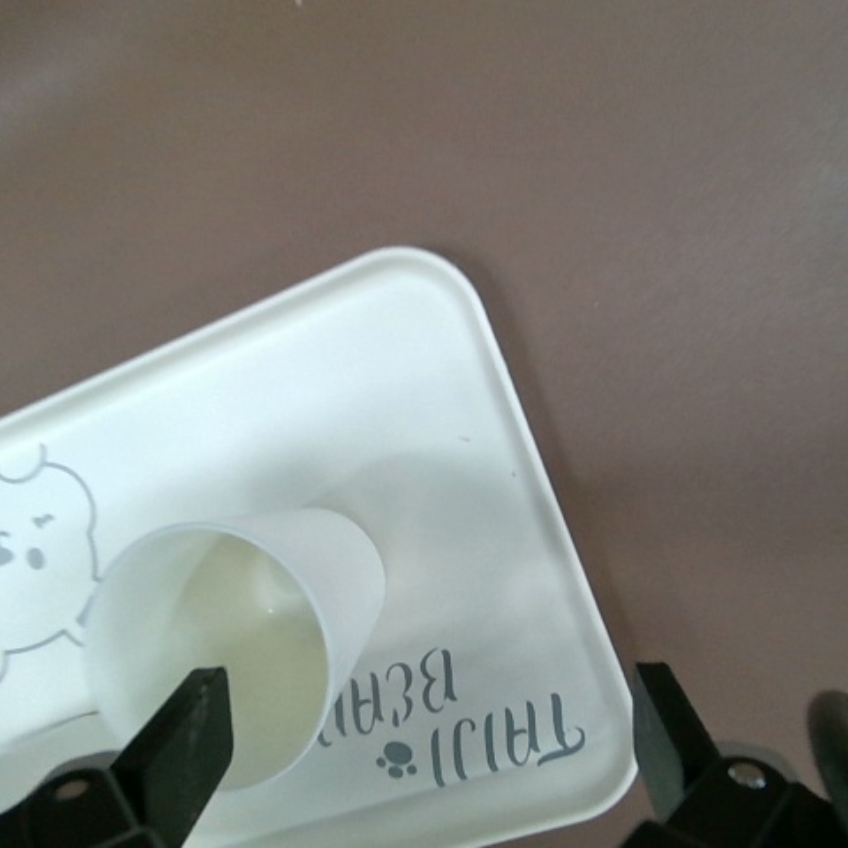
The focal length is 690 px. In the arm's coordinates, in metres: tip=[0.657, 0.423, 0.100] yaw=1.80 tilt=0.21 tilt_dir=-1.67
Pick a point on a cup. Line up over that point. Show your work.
Cup: pixel (272, 596)
Where the gripper would land: (496, 569)
Offset right in the picture ≈ -0.086 m
Offset up in the picture ≈ -0.011 m
Picture right, in the arm's axes = (cos(yaw), sin(yaw)) = (cos(1.80), sin(1.80)) = (-0.227, 0.974)
Picture up, in the arm's axes = (-sin(yaw), cos(yaw)) = (-0.974, -0.227)
Move = offset right × picture right + offset up × picture up = -0.086 × (-0.227, 0.974) + (-0.011) × (-0.974, -0.227) = (0.030, -0.081) m
New position = tip + move = (0.657, 0.423) + (0.030, -0.081) = (0.687, 0.342) m
Distance to move = √(0.030² + (-0.081)²) = 0.086 m
Lined up to begin with (within 0.02 m)? 0.086 ≥ 0.02, so no
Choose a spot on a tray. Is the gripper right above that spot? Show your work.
Tray: pixel (355, 393)
Where the gripper would land: (496, 569)
Offset right in the picture ≈ -0.054 m
Offset up in the picture ≈ 0.068 m
Picture right, in the arm's axes = (cos(yaw), sin(yaw)) = (cos(1.80), sin(1.80)) = (-0.227, 0.974)
Picture up, in the arm's axes = (-sin(yaw), cos(yaw)) = (-0.974, -0.227)
Move = offset right × picture right + offset up × picture up = -0.054 × (-0.227, 0.974) + 0.068 × (-0.974, -0.227) = (-0.054, -0.068) m
New position = tip + move = (0.657, 0.423) + (-0.054, -0.068) = (0.603, 0.355) m
Distance to move = √((-0.054)² + (-0.068)²) = 0.087 m
Lined up (within 0.02 m)? 0.087 ≥ 0.02, so no
